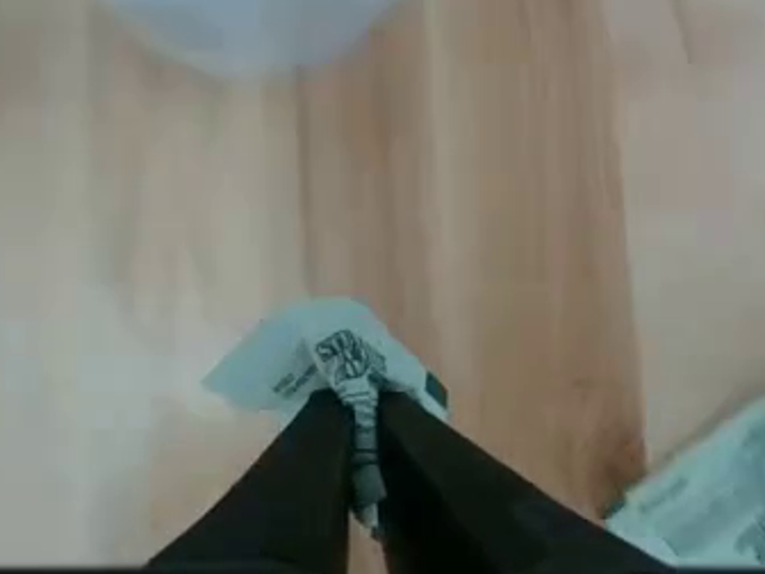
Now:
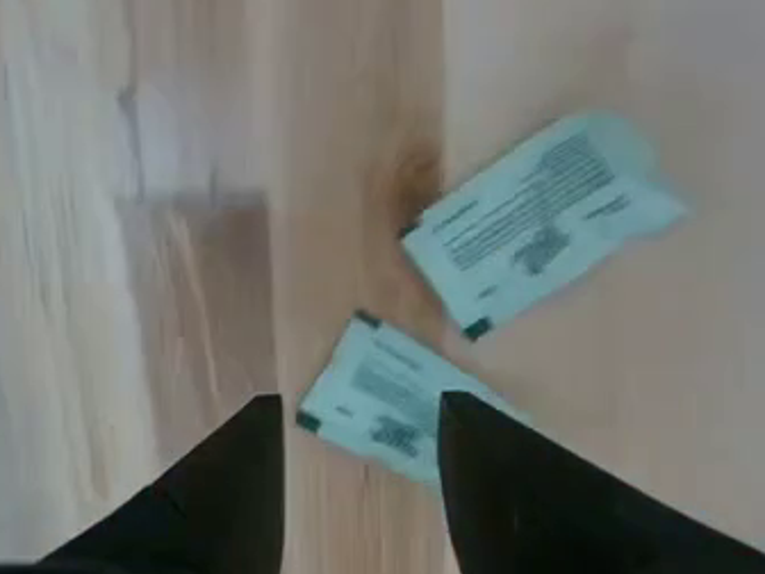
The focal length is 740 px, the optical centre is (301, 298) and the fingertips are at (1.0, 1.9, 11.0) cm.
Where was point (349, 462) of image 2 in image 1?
out of view
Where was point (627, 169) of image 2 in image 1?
out of view
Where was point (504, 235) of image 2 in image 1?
[723, 517]
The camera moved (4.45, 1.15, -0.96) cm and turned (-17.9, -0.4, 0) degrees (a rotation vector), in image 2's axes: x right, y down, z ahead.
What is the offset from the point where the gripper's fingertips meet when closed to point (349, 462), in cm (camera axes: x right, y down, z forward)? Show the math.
In image 1: out of view, so can't triangulate
Depth by eye ≈ 19.0 cm
Right of the camera = (x - centre x) × depth / focal length = (349 - 301) × 19.0 / 740 = 1.2 cm
Down from the camera = (y - centre y) × depth / focal length = (462 - 298) × 19.0 / 740 = 4.2 cm
Offset = (right, down, depth) - fingertips = (1.2, 4.2, 19.0) - (1.0, 1.9, 11.0) = (0.2, 2.3, 8.0) cm
Is that point where the fingertips would close? no
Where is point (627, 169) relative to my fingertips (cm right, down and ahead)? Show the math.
In image 1: out of view, so can't triangulate
Depth by eye ≈ 17.1 cm
Right of the camera = (x - centre x) × depth / focal length = (627 - 301) × 17.1 / 740 = 7.5 cm
Down from the camera = (y - centre y) × depth / focal length = (169 - 298) × 17.1 / 740 = -3.0 cm
Offset = (right, down, depth) - fingertips = (7.5, -3.0, 17.1) - (1.0, 1.9, 11.0) = (6.5, -4.9, 6.1) cm
Is that point where the fingertips would close? no
